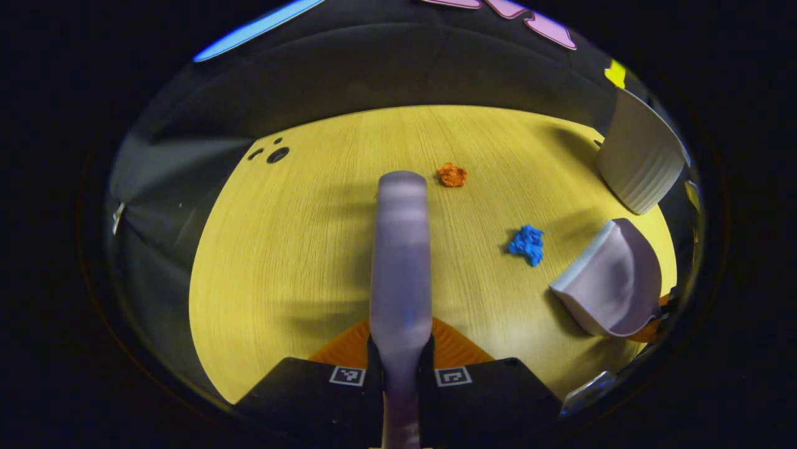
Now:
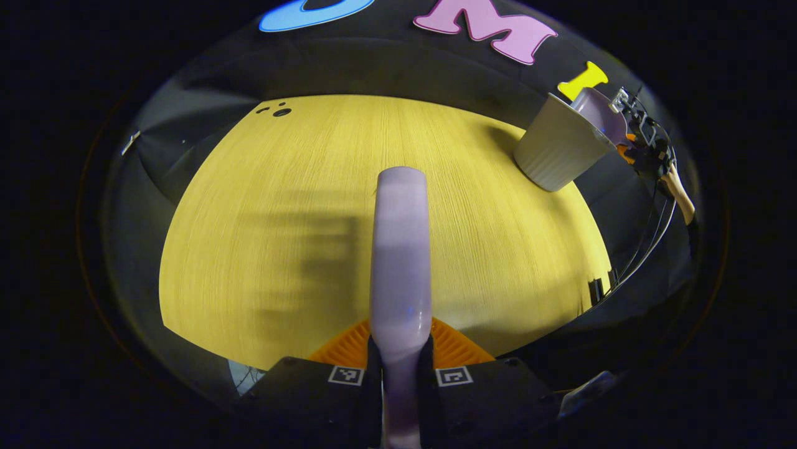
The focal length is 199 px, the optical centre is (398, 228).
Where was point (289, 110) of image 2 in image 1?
[290, 146]
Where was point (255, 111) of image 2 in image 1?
[249, 154]
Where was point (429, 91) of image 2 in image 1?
[472, 90]
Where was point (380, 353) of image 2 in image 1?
on the gripper
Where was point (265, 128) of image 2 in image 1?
[259, 185]
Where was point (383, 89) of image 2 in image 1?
[410, 96]
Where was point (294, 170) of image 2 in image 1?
[315, 272]
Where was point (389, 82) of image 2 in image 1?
[416, 84]
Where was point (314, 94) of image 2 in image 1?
[317, 119]
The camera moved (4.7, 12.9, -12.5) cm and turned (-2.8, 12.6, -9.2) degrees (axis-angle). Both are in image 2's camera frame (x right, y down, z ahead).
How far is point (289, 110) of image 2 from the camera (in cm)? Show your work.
In image 1: (290, 146)
Lens distortion: too large to triangulate
Depth by eye ≈ 36.4 cm
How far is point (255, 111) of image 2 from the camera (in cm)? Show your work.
In image 1: (249, 154)
Lens distortion: too large to triangulate
Depth by eye ≈ 35.3 cm
